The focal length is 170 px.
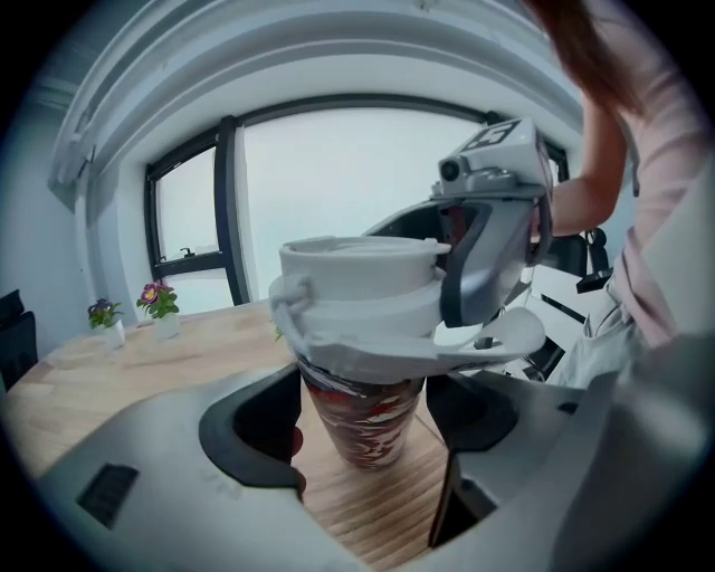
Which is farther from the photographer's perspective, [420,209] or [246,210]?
[246,210]

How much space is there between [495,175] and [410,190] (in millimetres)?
933

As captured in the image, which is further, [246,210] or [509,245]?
[246,210]

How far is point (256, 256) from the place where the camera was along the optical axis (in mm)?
959

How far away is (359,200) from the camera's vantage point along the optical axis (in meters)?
0.89

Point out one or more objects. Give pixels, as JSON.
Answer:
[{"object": "travel cup", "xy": [360, 431]}, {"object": "wooden table", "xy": [135, 358]}, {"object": "white lid", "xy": [358, 296]}]

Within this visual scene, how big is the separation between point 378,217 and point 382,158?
1.136ft

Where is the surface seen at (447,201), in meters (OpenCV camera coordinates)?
(0.071, -0.067, 0.123)

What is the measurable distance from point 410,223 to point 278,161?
1075 mm

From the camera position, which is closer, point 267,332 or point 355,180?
point 267,332

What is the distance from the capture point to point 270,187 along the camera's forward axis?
2.783 feet

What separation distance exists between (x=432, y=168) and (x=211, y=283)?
1629 mm

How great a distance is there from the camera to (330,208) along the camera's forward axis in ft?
2.94

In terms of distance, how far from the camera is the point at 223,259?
0.85 m

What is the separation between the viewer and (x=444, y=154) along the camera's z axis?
0.81 m

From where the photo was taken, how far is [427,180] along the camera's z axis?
2.815ft

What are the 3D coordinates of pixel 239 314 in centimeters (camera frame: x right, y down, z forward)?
(-36.7, 9.8, 44.1)

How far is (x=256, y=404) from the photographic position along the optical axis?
6.2cm
